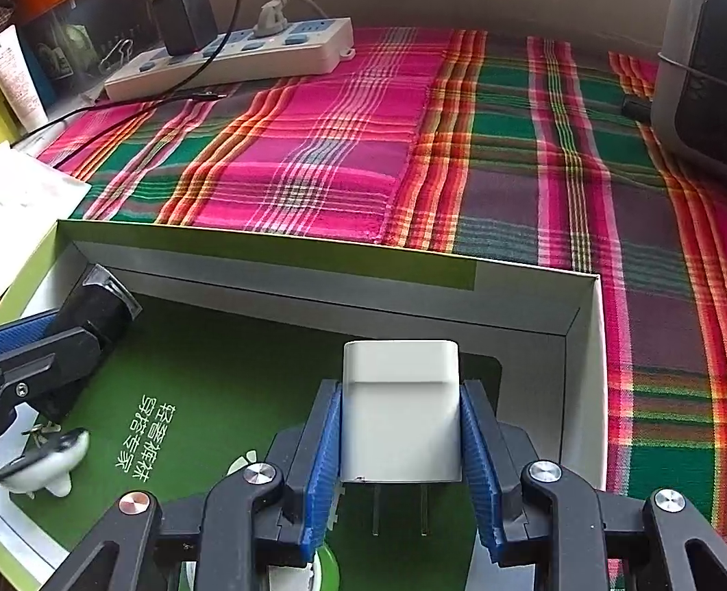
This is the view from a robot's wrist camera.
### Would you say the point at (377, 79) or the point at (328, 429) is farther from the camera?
The point at (377, 79).

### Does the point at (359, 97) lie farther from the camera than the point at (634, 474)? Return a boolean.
True

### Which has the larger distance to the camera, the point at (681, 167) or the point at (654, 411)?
The point at (681, 167).

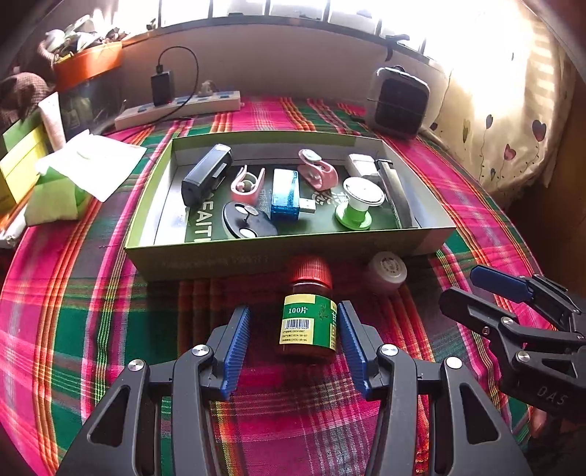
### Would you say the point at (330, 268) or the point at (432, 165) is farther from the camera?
The point at (432, 165).

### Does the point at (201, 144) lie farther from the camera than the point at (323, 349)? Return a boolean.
True

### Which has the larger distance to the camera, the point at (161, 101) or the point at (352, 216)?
The point at (161, 101).

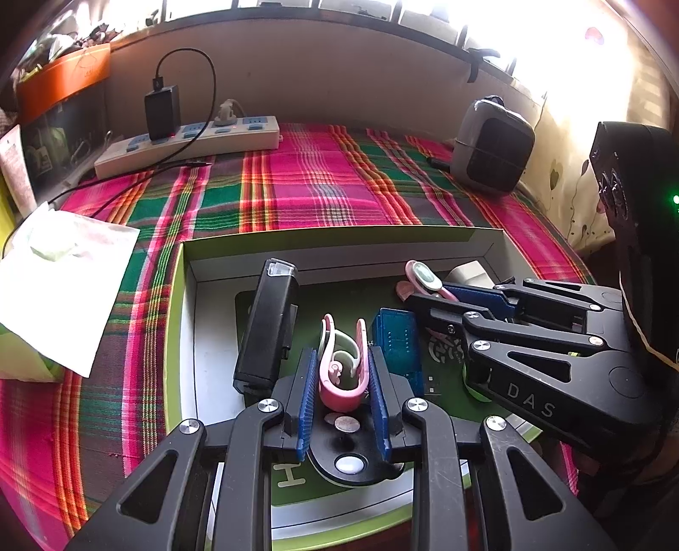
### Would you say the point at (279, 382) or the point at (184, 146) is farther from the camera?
The point at (184, 146).

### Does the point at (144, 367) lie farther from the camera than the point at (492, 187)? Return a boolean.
False

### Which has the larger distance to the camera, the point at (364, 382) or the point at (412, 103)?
The point at (412, 103).

